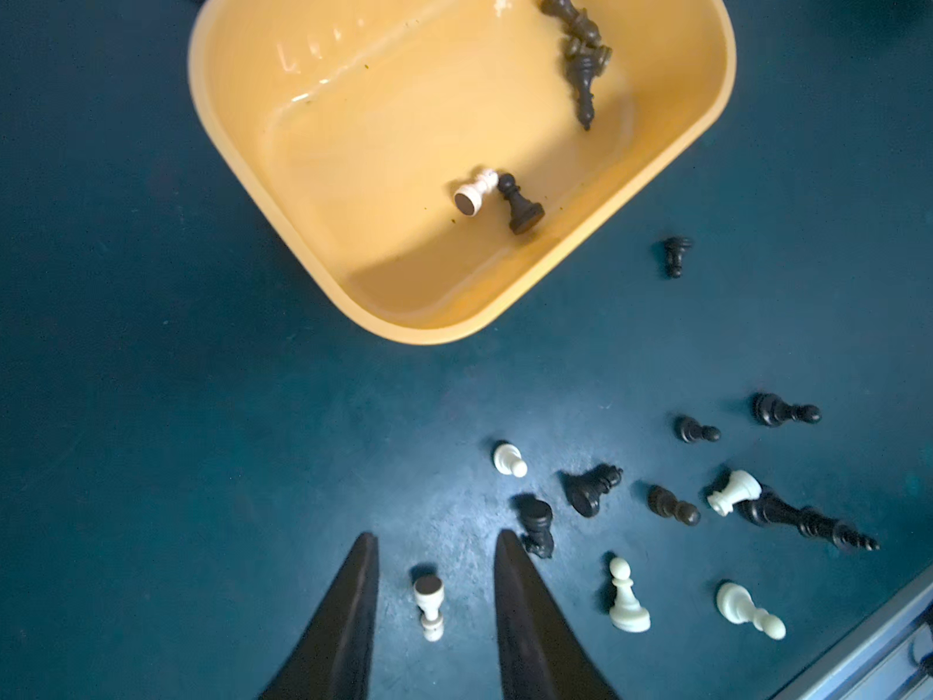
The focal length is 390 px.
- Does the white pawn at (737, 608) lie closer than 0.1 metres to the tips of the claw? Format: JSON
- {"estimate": false}
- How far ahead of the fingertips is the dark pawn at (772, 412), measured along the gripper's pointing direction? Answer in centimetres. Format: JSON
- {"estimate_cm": 14.7}
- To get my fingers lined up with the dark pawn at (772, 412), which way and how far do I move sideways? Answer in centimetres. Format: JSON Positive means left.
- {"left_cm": -22.1}
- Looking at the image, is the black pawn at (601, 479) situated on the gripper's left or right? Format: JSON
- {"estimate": "right"}
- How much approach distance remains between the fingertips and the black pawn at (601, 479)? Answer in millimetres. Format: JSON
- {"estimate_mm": 109}
